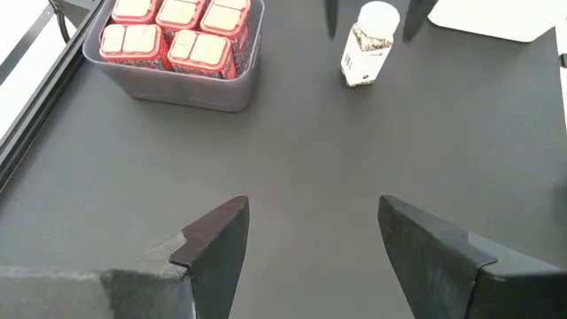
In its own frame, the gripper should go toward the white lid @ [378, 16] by 9.4 centimetres right and 10.1 centimetres up.
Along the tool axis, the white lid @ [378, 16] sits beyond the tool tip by 26.4 centimetres.
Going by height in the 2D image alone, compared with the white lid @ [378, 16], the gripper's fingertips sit lower.
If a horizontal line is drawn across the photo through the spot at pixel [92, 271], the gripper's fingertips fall above it.
